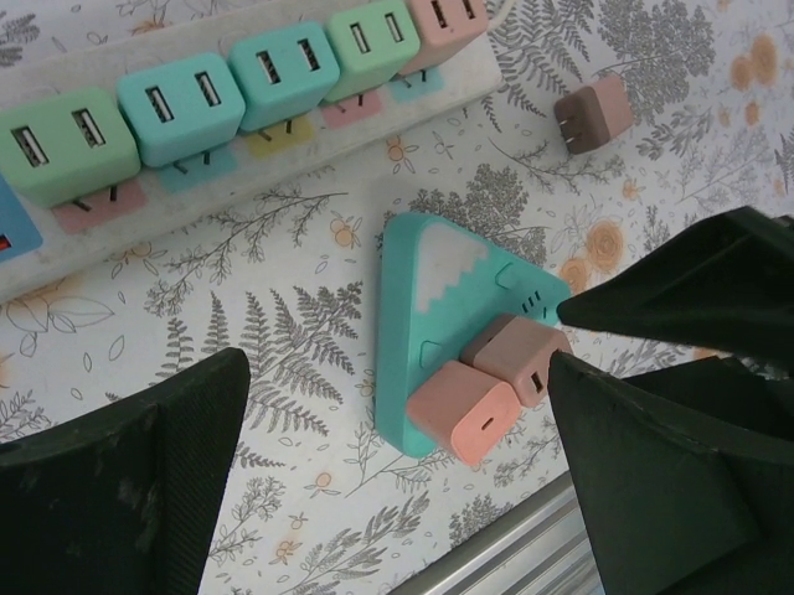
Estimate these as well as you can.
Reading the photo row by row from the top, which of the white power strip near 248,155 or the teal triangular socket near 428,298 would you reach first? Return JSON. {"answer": "the white power strip"}
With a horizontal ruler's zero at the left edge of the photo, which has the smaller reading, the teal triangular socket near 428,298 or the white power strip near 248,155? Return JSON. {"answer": "the white power strip"}
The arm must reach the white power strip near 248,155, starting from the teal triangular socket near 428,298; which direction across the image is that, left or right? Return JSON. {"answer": "left"}
